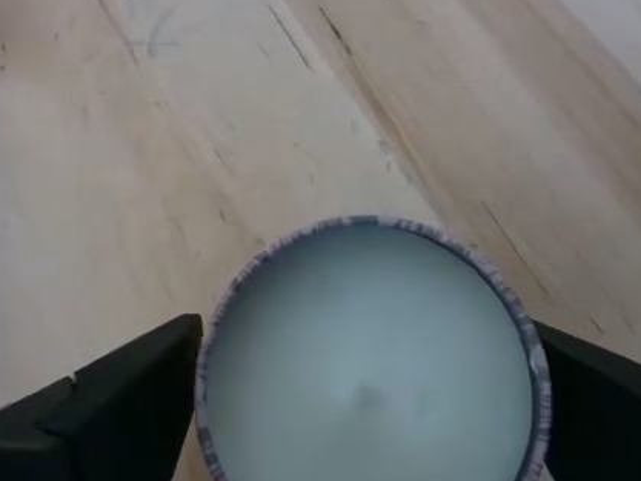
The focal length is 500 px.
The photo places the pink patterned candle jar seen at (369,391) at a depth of 8.4 centimeters.
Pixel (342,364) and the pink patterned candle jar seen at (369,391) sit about 0.6 centimeters from each other.
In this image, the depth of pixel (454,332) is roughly 8.5 centimeters.
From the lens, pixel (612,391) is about 7.4 centimeters away.
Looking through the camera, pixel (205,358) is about 8.1 centimeters away.
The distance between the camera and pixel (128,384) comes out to 7.1 centimeters.
